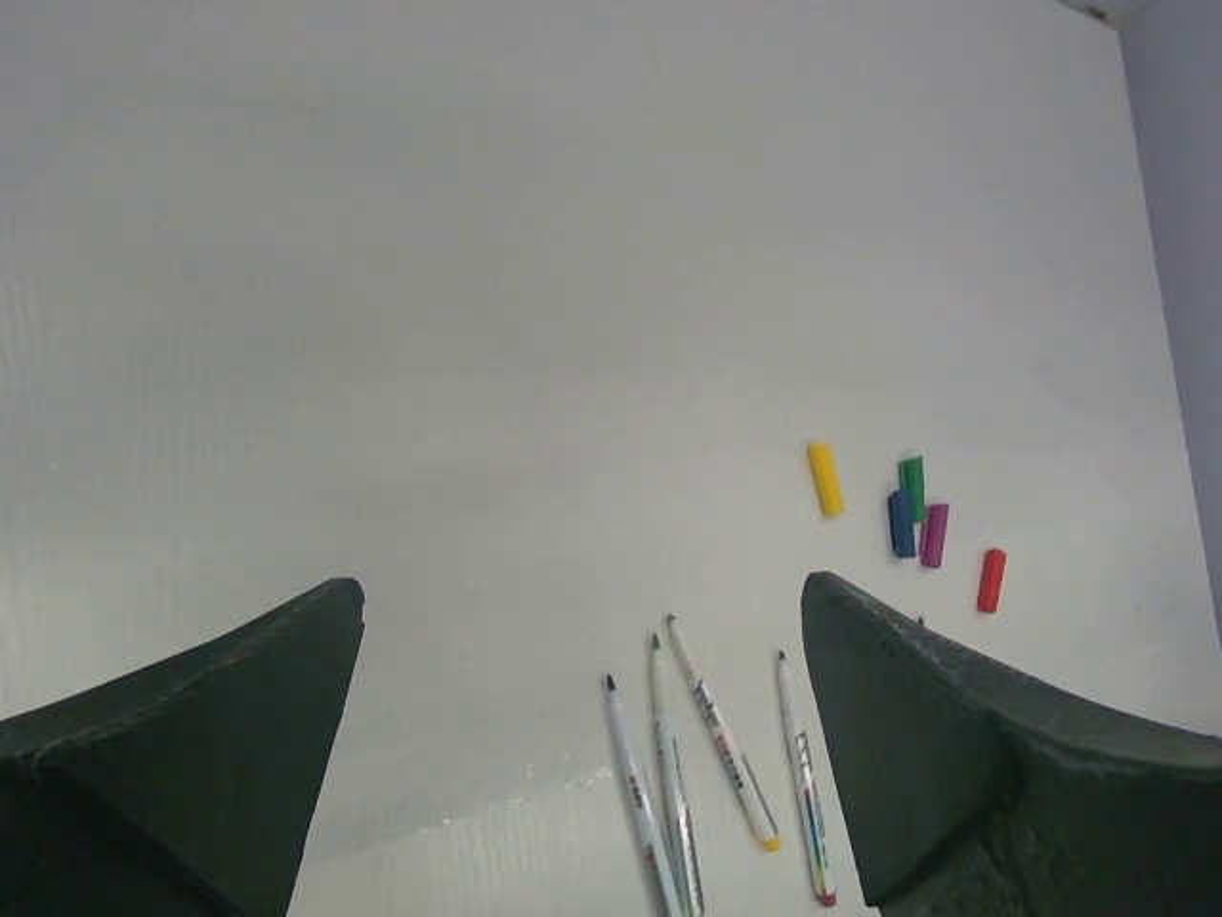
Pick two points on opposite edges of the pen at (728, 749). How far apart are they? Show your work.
Actual span ≈ 12.9 cm
Opposite edges: (666, 617), (775, 849)
Span in pixels = √((775 - 666)² + (849 - 617)²) = 256 px
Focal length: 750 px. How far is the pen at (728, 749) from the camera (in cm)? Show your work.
Distance from the camera = focal length × actual span / span in pixels = 750 × 12.9 / 256 = 37.8 cm
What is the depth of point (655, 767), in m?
0.345
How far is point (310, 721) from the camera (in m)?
0.124
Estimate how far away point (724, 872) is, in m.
0.357
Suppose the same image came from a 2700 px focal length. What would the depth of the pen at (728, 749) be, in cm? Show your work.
Distance from the camera = focal length × actual span / span in pixels = 2700 × 12.9 / 256 = 136.1 cm
